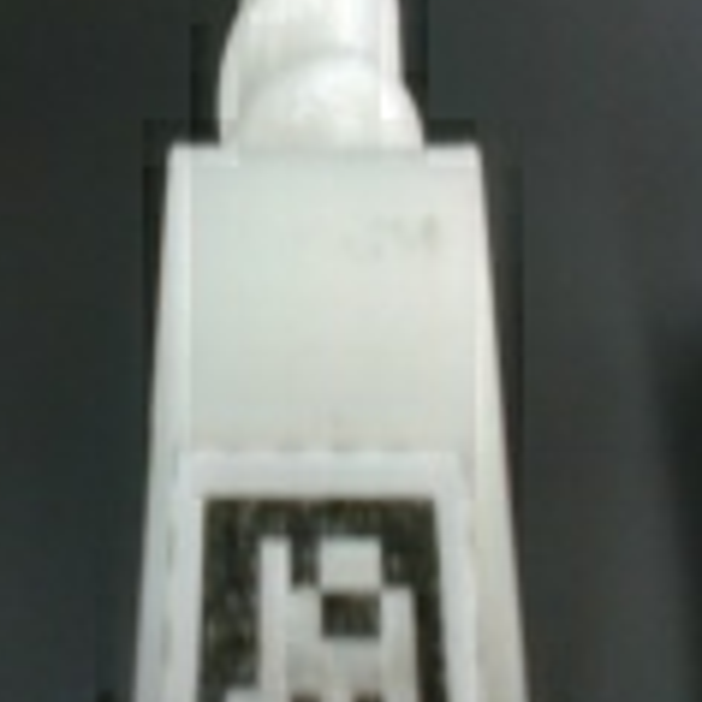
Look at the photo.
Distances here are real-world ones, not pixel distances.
The estimated distance from pixel x=56, y=437 to pixel x=615, y=145 is 4.5 inches.
In camera coordinates, pixel x=80, y=443 has a depth of 7.3 inches.
The 3D distance between pixel x=597, y=32 and pixel x=80, y=443 comes to 4.4 inches.
The 3D distance between pixel x=92, y=603 and pixel x=645, y=580 comes to 4.2 inches.
Seen from the camera, pixel x=645, y=580 lies at a depth of 7.4 inches.
